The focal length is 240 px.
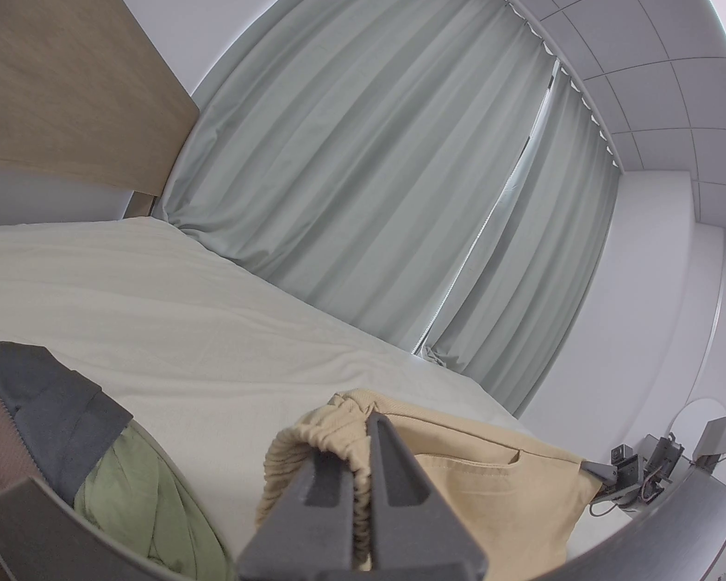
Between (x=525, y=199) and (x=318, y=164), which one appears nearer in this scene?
(x=318, y=164)

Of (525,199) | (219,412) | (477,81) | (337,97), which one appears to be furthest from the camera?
(525,199)

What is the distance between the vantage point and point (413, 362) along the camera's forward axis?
1109 mm

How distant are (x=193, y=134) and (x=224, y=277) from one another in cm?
60.5

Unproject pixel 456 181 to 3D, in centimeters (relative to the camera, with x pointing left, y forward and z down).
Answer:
(-47.6, 111.0, -54.8)

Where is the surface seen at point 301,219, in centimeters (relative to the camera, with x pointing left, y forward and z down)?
(25.6, 95.8, -29.4)

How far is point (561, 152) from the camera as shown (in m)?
1.237

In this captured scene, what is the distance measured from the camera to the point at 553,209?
131.8cm

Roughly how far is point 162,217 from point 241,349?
2.576 ft

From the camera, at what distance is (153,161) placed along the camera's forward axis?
594mm

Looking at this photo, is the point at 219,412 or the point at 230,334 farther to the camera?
the point at 230,334

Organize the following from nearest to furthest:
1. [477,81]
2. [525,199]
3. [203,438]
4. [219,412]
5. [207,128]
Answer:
[203,438]
[219,412]
[207,128]
[477,81]
[525,199]

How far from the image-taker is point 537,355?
5.238ft

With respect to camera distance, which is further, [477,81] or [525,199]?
[525,199]

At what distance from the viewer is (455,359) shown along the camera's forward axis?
1.384 metres

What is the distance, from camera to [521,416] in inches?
66.44

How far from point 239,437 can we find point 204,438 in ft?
0.141

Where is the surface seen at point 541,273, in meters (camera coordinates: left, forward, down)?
(-1.240, 1.435, -0.119)

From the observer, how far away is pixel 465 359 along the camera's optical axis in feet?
4.655

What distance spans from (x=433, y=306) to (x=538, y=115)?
1505mm

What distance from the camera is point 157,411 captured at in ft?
0.610

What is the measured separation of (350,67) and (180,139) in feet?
2.556

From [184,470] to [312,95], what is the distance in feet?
3.926
